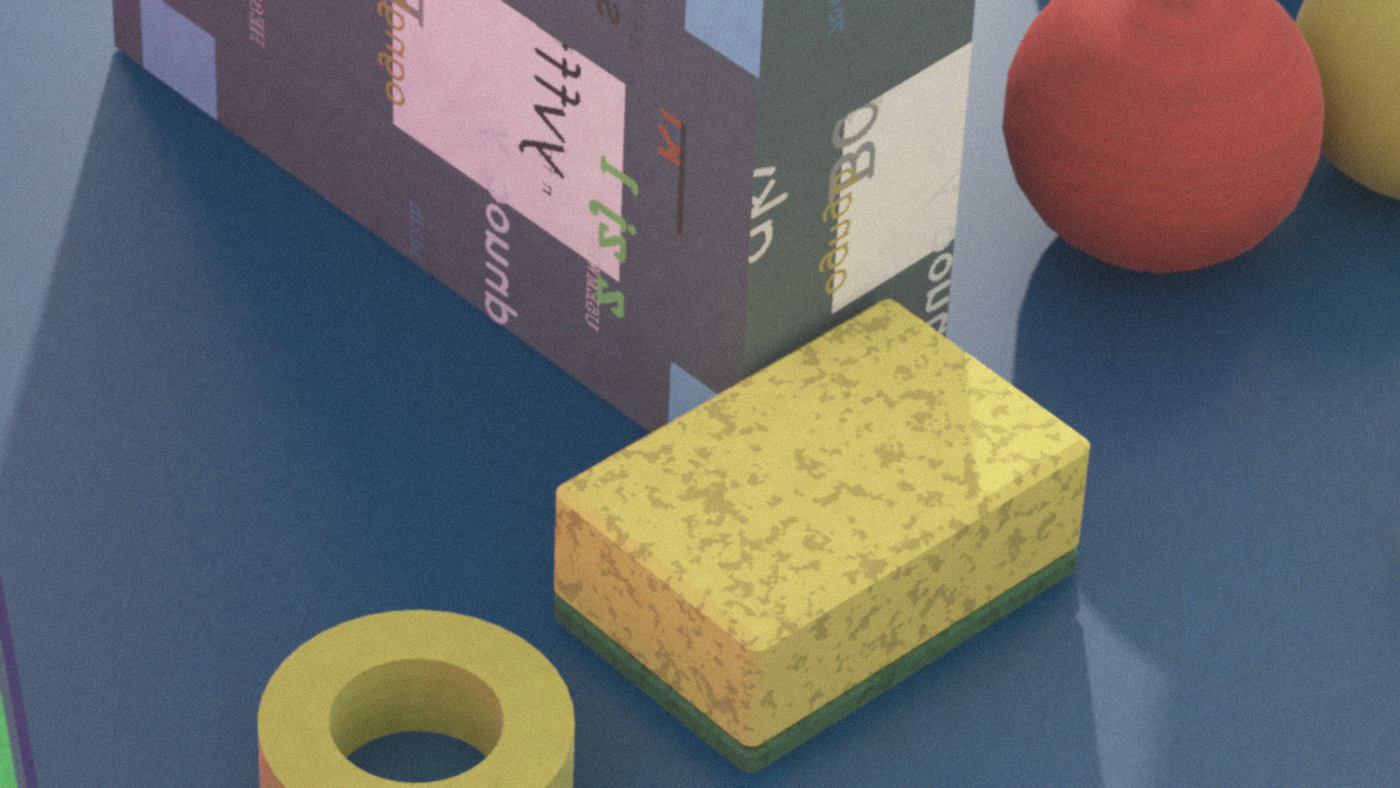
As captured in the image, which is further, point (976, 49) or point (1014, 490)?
point (976, 49)

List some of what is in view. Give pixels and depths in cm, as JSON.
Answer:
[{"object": "sponge", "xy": [818, 533], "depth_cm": 95.9}]

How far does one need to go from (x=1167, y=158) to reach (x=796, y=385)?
97 mm

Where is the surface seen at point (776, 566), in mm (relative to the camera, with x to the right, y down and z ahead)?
(14, 32, 952)

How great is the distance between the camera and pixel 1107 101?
103.4 cm

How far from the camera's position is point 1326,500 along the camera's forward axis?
40.26 inches

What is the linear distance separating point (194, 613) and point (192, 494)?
3.4 cm

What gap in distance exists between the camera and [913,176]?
1004 millimetres

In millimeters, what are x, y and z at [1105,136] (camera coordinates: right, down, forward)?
(81, -52, 1035)

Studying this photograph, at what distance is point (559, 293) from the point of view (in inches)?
40.58

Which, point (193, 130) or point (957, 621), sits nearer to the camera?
point (957, 621)

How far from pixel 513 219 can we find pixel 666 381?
0.047 metres

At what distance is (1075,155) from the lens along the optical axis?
3.410ft

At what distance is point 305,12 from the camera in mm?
1053

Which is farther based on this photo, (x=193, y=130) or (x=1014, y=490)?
(x=193, y=130)

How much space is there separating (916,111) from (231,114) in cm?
17.3

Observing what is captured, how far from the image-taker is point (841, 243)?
0.997m

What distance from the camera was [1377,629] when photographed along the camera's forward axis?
3.267 feet
